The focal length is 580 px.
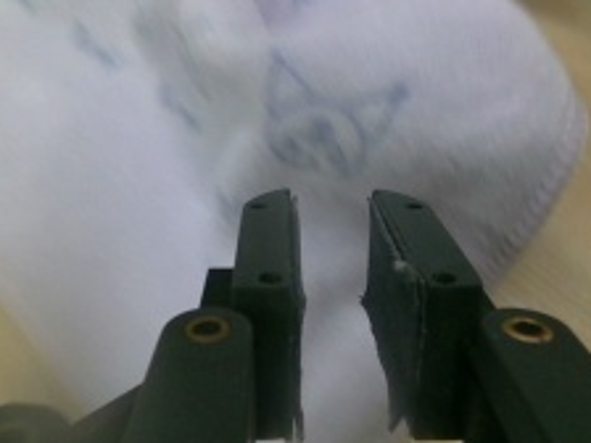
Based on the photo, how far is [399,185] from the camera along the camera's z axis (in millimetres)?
128

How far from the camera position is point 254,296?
2.93 inches

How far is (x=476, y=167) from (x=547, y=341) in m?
0.062

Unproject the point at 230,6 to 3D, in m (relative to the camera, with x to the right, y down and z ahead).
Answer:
(-0.019, -0.063, 0.166)

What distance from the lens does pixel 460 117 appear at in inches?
4.98

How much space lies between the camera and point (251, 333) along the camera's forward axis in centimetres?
6.8

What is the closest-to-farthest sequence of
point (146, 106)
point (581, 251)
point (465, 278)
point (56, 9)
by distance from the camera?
1. point (465, 278)
2. point (581, 251)
3. point (146, 106)
4. point (56, 9)

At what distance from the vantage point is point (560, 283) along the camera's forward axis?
0.149m

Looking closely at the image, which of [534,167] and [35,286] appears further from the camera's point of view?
[35,286]

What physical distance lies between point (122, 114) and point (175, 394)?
14.5 cm

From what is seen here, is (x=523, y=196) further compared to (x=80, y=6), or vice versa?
(x=80, y=6)

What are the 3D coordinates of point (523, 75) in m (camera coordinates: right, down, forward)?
(0.054, -0.035, 0.135)

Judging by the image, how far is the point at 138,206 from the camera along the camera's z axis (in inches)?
6.69

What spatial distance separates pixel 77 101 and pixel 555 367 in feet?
0.581

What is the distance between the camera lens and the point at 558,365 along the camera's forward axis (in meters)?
0.063

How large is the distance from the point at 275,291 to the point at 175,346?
0.015 m

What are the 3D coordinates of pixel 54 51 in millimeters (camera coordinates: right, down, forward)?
(-90, -64, 209)

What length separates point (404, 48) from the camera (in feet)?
0.454

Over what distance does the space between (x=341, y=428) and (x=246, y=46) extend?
0.099m

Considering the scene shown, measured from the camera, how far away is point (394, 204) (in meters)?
0.097

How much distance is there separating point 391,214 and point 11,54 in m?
0.184

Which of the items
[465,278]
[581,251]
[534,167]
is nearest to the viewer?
[465,278]

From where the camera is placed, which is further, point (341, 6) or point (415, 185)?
point (341, 6)
